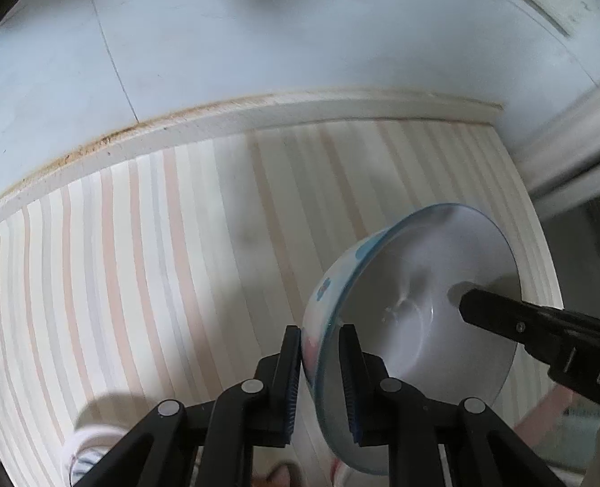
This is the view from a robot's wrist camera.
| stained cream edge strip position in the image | (226, 122) |
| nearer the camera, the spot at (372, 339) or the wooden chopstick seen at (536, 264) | not in frame |
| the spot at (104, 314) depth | 227 mm |
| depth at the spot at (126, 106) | 216 mm |
